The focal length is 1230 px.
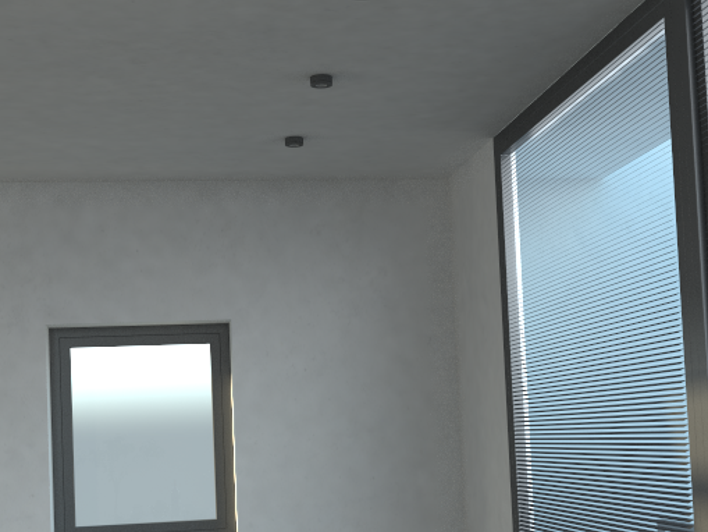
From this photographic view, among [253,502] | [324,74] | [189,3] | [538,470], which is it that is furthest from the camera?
[253,502]

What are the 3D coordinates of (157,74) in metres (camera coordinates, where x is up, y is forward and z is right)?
(0.67, 4.44, -0.69)

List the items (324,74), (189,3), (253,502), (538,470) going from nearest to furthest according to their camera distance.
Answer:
1. (189,3)
2. (324,74)
3. (538,470)
4. (253,502)

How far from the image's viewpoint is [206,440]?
6.29 metres

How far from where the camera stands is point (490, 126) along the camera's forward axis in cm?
536

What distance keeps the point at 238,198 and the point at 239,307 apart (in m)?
0.55

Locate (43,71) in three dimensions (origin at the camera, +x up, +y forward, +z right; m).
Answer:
(0.67, 4.35, -1.07)

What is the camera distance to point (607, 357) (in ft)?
13.8

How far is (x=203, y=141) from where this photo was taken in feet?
17.8

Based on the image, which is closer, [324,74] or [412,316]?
[324,74]

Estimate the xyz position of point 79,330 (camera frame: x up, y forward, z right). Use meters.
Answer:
(-0.33, 6.26, -1.38)

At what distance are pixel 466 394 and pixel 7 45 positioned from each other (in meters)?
2.98

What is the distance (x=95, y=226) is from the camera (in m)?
6.15

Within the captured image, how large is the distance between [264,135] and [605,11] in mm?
1872

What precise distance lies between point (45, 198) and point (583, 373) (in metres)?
2.97

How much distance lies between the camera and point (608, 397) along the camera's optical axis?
4218mm

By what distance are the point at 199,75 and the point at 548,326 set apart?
1.65 meters

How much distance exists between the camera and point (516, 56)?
14.4ft

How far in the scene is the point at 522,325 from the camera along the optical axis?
205 inches

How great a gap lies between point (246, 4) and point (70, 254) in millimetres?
2674

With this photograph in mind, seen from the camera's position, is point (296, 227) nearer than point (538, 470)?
No

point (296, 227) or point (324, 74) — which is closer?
point (324, 74)

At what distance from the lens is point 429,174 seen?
633 cm
